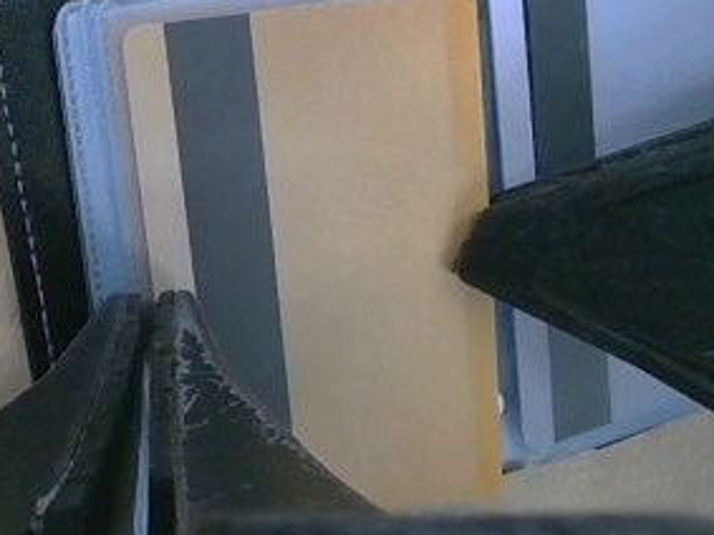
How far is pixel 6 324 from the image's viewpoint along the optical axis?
0.148 metres

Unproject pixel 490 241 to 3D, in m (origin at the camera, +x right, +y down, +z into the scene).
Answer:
(0.020, -0.004, 0.156)

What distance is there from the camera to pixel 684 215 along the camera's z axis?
0.145 m

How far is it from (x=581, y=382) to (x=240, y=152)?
8.2cm

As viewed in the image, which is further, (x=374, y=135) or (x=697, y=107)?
(x=697, y=107)

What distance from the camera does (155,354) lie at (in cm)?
11.6

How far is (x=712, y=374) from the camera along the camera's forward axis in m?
0.148

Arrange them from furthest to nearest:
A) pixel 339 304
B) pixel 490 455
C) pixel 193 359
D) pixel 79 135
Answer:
pixel 490 455 → pixel 339 304 → pixel 79 135 → pixel 193 359

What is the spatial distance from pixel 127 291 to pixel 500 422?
0.074 metres

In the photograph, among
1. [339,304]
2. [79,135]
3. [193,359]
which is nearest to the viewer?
[193,359]

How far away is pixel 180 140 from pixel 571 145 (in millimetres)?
71

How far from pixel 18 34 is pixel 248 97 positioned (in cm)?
3.5

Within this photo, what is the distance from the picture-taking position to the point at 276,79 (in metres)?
0.147

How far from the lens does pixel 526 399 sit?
186mm

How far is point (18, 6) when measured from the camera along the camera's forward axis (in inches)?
5.29

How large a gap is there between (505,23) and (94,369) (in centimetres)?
9.5

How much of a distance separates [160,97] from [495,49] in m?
0.058

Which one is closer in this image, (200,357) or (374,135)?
(200,357)

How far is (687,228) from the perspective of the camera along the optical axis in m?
0.146

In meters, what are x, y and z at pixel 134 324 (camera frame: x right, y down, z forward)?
(-0.029, 0.007, 0.127)

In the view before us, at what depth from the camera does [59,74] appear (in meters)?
0.137

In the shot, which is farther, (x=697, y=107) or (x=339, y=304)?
(x=697, y=107)

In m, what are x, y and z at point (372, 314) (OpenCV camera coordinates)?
(0.002, 0.007, 0.162)
